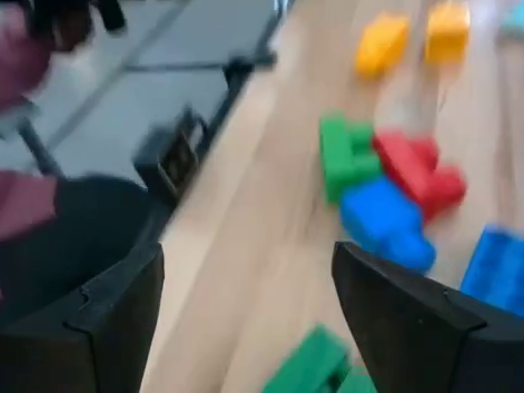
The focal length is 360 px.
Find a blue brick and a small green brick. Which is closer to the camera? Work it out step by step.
Blue brick: at (382, 218), depth ≈ 21.1 cm
Small green brick: at (315, 365), depth ≈ 16.9 cm
Comparison: 16.9 < 21.1
Closer to the camera: small green brick
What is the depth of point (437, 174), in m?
0.22
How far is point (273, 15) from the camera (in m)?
0.49
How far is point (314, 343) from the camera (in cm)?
17.5
